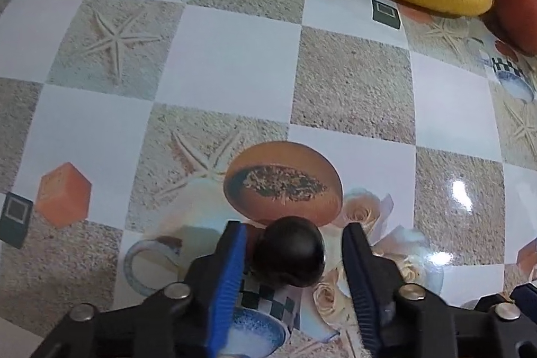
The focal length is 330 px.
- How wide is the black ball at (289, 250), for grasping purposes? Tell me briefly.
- 2.6 cm wide.
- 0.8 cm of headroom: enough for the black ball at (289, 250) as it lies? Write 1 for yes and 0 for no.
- 0
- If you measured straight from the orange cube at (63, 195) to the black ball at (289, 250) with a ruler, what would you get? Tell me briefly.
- Around 10.4 cm.
